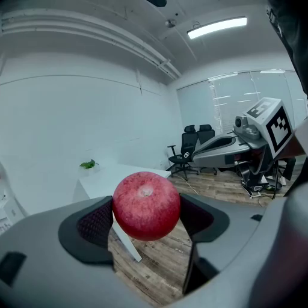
Can you measure the point at (68, 152) to the apple at pixel (146, 206)?
A: 8.0 feet
B: 4.0 feet
B
Which is closer to the camera if you compare the point at (191, 146) and the apple at pixel (146, 206)?
A: the apple at pixel (146, 206)
B: the point at (191, 146)
A
Let me know the depth of the point at (155, 119).
A: 7.0 feet
B: 13.7 feet
A
Depth reading at the point at (217, 173)?
A: 9.9 feet
B: 22.8 feet
C: 15.0 feet
D: 6.5 feet
D
